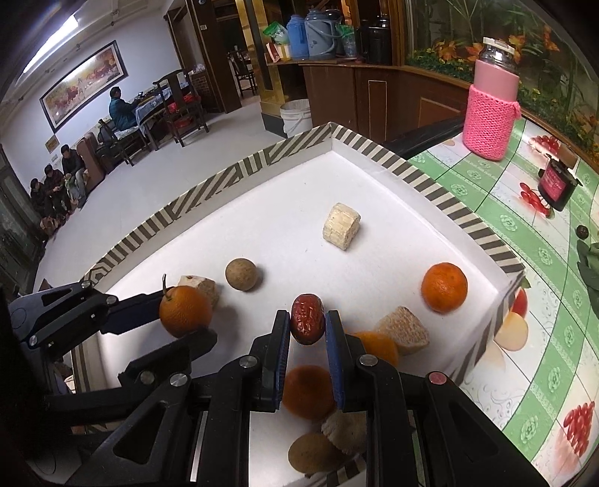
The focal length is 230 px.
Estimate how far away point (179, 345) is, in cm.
9.5
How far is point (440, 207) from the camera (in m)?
0.155
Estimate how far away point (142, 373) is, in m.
0.074
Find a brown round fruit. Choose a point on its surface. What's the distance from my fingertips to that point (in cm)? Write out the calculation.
Where the fingertips would meet: pixel (307, 321), depth: about 12.9 cm
Brown round fruit: pixel (242, 274), depth: about 14.5 cm
Ahead = object depth - fingertip depth = 14.5 - 12.9 = 1.6 cm
Right of the fingertips: about -4.2 cm
Down from the fingertips: about -2.6 cm
Distance = sqrt(ahead^2 + right^2 + down^2) = sqrt(1.6^2 + (-4.2)^2 + (-2.6)^2) = 5.2 cm
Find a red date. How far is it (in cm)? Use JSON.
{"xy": [308, 317], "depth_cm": 11.6}
